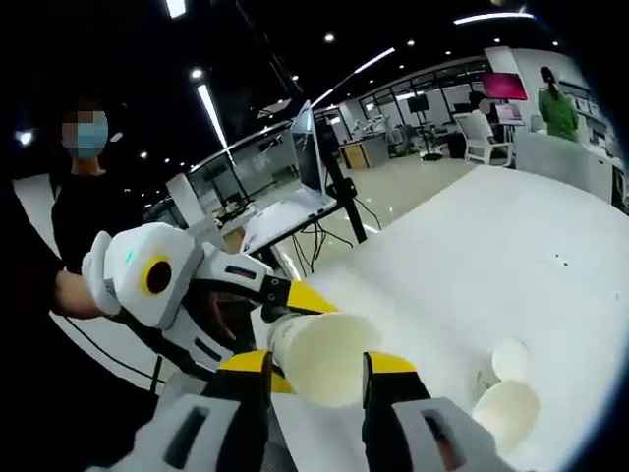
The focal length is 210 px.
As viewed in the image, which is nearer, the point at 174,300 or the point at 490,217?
the point at 174,300

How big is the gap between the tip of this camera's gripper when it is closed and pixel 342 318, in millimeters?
15

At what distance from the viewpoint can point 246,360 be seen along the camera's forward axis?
9.1 cm

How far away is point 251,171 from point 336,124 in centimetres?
275.9

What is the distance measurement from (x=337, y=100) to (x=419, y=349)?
20.713 feet

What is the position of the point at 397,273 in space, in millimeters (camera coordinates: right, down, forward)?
(178, 45, 421)

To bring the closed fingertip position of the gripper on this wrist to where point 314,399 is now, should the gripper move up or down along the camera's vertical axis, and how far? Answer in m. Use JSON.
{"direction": "down", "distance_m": 0.040}

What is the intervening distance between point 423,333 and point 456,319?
0.064 m

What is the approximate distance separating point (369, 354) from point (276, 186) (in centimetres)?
548.9

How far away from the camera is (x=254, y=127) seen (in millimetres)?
4743

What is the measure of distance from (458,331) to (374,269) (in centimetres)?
24.7

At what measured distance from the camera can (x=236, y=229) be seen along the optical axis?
1.750 metres

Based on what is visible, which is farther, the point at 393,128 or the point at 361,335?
the point at 393,128

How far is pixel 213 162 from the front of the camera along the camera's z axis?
193.61 inches

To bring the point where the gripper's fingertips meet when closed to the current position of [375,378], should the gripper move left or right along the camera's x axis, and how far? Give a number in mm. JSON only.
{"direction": "right", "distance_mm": 17}

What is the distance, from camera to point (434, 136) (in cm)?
329.2

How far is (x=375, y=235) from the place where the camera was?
1.929 feet

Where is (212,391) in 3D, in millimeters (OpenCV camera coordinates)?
(-41, 56, 61)

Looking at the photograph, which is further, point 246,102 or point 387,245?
point 246,102

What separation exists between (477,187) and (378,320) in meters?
0.662

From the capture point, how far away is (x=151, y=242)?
0.110 metres

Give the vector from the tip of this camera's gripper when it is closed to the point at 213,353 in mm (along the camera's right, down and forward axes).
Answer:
(-93, 26, 11)

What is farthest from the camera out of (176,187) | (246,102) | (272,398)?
(176,187)

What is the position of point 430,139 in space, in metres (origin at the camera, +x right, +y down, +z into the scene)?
(2.478, -2.441, 3.419)

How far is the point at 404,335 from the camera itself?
0.964ft

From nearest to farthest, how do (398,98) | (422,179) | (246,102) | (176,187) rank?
(422,179)
(246,102)
(398,98)
(176,187)

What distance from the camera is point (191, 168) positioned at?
15.913 feet
